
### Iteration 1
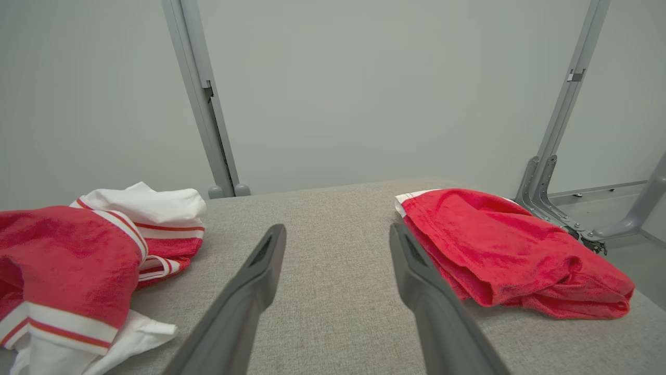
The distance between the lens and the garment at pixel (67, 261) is sixteen centimetres.

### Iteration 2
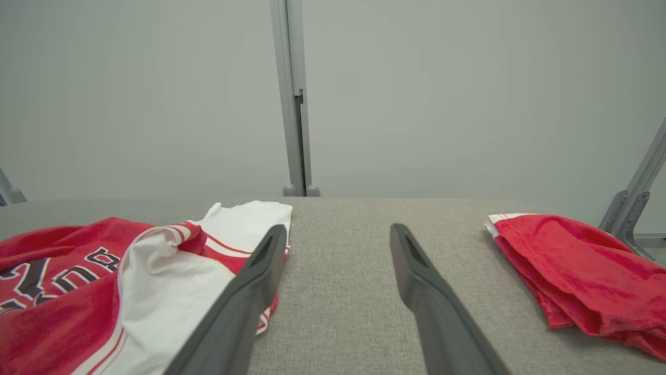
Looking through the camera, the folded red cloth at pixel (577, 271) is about twenty-one centimetres away.

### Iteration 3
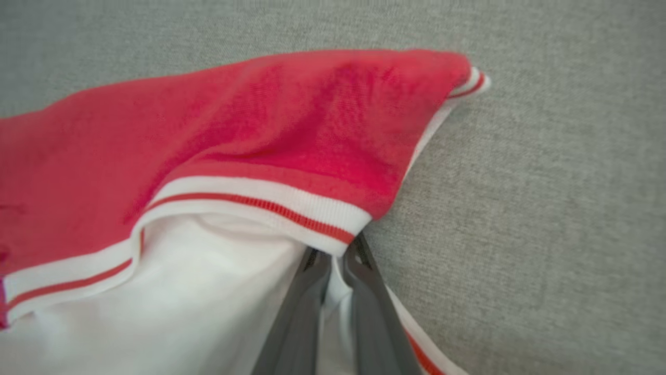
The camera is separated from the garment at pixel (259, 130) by nine centimetres.
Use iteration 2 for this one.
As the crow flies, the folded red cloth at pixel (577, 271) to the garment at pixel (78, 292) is thirty-eight centimetres.
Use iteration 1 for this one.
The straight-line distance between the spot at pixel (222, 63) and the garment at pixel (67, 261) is fifty-one centimetres.
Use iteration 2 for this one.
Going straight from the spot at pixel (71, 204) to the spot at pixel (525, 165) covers one hundred six centimetres.
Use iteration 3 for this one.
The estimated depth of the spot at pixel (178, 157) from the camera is ten centimetres.
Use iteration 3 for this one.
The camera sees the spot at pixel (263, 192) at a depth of eight centimetres.
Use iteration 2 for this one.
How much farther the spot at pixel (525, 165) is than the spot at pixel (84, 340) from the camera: fifty-two centimetres.
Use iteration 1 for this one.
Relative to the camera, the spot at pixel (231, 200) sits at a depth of thirty-nine centimetres.
